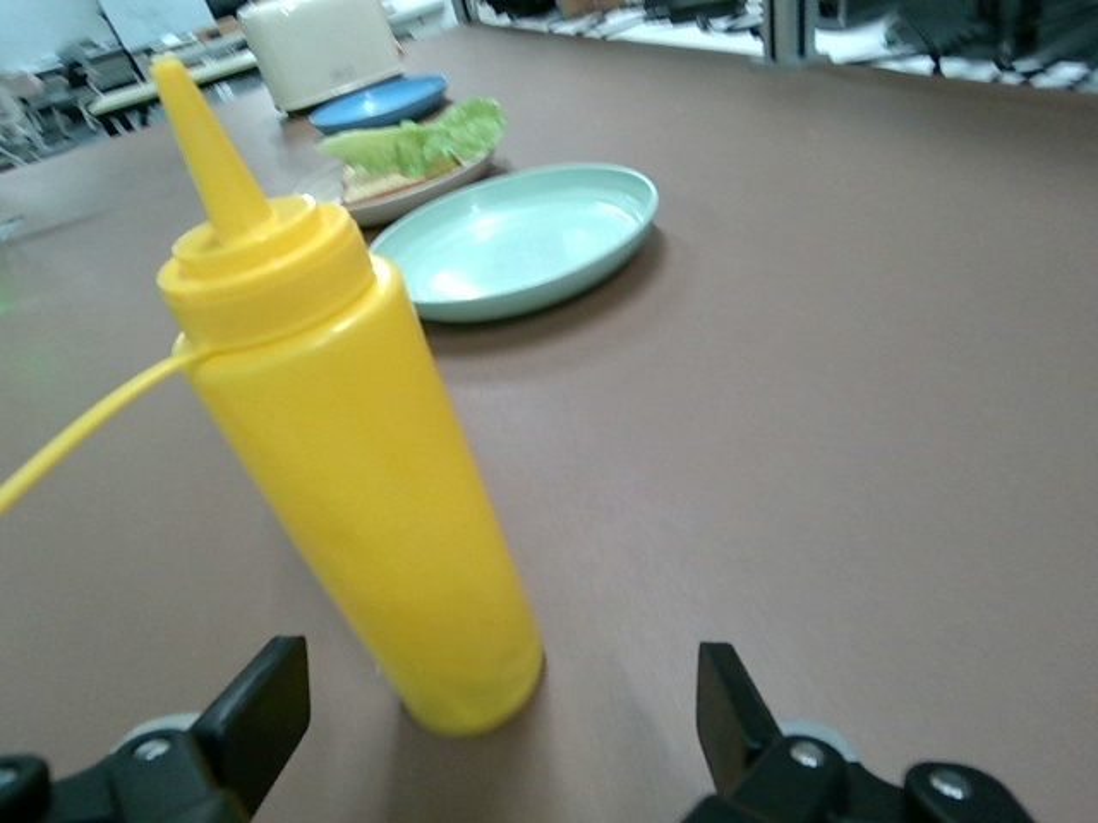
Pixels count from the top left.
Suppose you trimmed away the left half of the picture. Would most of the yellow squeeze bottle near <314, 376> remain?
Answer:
no
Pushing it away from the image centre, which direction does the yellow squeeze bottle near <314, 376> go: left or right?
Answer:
left
